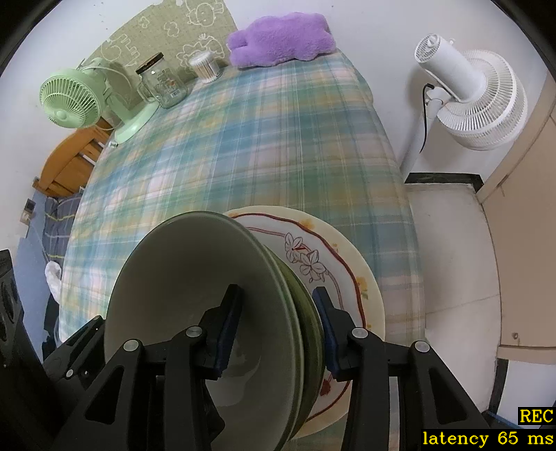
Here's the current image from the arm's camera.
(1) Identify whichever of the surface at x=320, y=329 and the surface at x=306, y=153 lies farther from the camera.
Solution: the surface at x=306, y=153
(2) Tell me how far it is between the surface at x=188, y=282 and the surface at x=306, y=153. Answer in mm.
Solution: 197 millimetres
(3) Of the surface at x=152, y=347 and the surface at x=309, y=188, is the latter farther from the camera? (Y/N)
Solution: Y
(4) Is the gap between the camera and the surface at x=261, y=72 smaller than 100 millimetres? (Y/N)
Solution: N
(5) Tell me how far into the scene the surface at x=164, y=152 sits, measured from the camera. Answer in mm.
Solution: 328 millimetres
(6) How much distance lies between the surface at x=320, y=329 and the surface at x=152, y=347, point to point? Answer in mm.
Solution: 71 millimetres
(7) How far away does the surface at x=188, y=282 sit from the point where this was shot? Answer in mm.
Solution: 120 millimetres
